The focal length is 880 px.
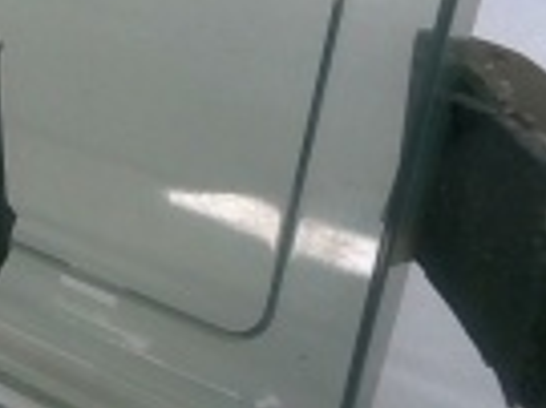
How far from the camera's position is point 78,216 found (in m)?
0.147

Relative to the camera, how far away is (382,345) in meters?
0.127

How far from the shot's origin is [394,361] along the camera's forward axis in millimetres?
130

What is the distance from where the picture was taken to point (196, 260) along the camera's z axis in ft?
0.448

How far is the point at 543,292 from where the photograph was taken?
0.266 ft

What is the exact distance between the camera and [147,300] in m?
0.135
